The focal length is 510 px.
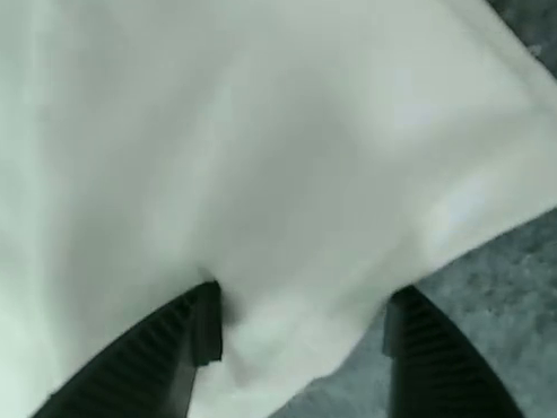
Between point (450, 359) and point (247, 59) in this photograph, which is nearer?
point (247, 59)

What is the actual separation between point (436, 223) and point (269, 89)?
62mm

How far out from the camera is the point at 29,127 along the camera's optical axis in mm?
101

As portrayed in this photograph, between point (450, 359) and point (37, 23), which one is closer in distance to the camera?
point (37, 23)

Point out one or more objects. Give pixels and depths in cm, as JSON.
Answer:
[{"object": "layered hem", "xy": [283, 359], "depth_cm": 14.5}]

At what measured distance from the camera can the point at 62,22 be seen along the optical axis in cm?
9.1

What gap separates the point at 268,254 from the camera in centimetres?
13.9

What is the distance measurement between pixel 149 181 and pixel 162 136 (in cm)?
1.7

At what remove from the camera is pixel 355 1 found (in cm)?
9.4

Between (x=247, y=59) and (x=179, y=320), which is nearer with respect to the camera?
(x=247, y=59)

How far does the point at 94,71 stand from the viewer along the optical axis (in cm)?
9.6

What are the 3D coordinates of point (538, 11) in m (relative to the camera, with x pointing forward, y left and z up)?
(0.098, -0.048, 0.036)

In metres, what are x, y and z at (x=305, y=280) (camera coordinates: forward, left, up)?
(0.142, -0.007, -0.020)

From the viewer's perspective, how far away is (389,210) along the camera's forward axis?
13.5cm

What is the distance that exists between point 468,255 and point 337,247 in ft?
0.10

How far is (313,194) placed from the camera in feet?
0.43

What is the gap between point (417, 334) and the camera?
0.13m
